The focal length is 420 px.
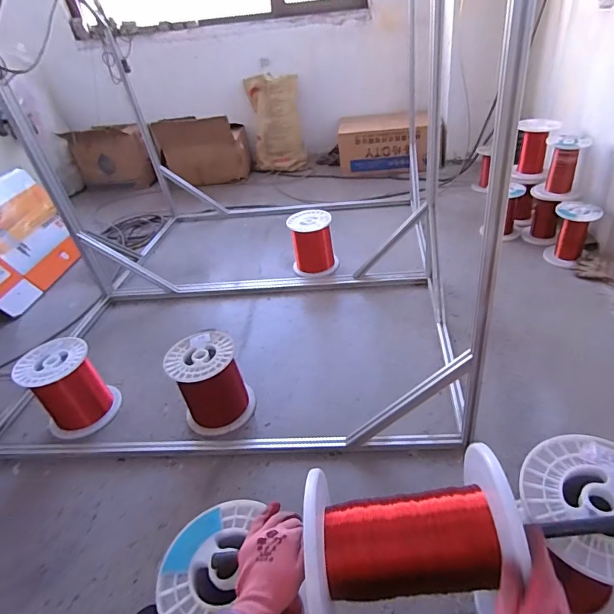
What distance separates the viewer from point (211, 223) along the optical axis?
2354 mm

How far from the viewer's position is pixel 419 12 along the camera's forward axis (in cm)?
181.6

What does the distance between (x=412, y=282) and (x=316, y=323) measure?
0.431 meters

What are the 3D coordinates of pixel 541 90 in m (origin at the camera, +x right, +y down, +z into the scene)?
(1.187, -1.094, 2.033)

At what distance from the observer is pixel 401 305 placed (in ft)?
5.557

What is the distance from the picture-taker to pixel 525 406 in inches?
44.28

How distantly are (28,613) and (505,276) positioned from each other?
1763 millimetres

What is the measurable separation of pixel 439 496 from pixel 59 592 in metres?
0.945

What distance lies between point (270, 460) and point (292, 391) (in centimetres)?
25.7

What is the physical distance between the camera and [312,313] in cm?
172.0

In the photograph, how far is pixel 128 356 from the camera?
5.229ft

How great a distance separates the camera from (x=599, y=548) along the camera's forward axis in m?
0.476

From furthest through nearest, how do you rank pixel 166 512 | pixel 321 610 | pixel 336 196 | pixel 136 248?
pixel 336 196 → pixel 136 248 → pixel 166 512 → pixel 321 610

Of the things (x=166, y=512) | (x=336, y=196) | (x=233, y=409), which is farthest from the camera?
(x=336, y=196)

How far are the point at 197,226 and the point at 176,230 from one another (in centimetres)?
12.5

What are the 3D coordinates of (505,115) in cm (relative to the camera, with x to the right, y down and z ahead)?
(30.2, -29.0, 61.6)

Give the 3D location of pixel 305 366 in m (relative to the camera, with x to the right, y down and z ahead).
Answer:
(0.001, 0.202, 1.430)

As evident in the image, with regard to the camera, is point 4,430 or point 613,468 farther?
point 4,430

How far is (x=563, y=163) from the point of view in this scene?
5.248ft

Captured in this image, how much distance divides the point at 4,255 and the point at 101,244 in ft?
1.377

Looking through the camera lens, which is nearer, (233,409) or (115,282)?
(233,409)

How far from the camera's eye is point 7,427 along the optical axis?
4.607 feet

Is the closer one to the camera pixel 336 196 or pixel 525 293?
pixel 525 293
